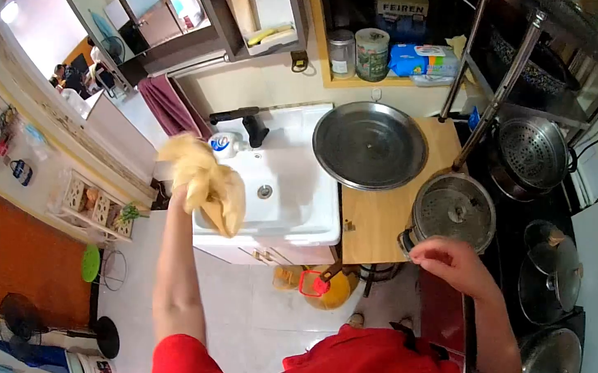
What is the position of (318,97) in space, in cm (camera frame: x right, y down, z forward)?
(6.4, -30.8, 83.0)

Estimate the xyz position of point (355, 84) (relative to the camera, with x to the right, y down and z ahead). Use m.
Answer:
(0.180, -0.337, 0.765)

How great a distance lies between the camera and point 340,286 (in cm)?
116.0

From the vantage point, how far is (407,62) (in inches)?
25.45

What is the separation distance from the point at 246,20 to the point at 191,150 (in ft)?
1.146

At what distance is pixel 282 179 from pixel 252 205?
0.162m

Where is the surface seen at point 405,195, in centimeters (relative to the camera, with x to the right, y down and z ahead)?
(32.9, 2.7, 73.6)

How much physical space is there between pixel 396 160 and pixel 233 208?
464 mm

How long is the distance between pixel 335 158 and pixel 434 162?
14.05 inches

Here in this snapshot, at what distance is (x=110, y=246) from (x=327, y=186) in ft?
6.386

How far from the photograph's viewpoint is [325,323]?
48.31 inches

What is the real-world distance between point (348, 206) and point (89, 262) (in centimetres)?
178.1

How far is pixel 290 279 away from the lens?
1121 millimetres

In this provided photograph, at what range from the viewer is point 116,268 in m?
1.625

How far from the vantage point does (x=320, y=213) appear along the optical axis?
2.445 ft

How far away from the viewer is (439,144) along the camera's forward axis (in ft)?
2.574

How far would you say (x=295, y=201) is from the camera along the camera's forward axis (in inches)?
39.36

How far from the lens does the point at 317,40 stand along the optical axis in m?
0.620
